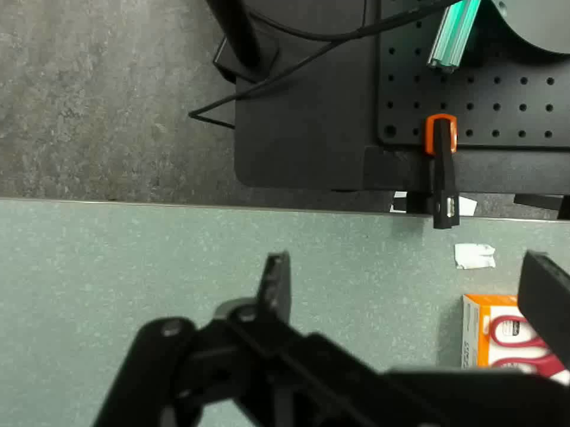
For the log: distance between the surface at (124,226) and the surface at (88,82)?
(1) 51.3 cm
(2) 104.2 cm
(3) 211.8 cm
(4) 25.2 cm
(2) 104.2 cm
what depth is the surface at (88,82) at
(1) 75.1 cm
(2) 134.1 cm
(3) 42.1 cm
(2) 134.1 cm
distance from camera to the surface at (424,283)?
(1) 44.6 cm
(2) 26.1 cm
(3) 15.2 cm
(1) 44.6 cm
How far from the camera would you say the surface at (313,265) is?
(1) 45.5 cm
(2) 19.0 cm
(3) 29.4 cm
(1) 45.5 cm
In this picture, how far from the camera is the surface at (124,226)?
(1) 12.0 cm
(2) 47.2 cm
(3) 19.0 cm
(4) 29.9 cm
(2) 47.2 cm
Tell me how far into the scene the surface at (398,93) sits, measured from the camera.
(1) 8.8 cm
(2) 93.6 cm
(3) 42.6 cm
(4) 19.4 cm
(3) 42.6 cm
